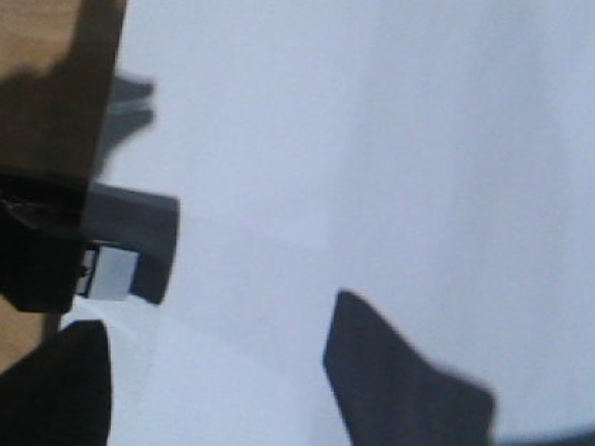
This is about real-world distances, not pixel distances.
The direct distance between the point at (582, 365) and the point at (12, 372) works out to 10.4 cm.
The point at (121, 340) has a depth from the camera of 25.2 cm.
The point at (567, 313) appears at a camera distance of 14.1 cm.
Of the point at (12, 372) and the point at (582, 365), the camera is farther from the point at (582, 365).
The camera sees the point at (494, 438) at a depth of 15.0 cm.
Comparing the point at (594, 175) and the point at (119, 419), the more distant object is the point at (119, 419).
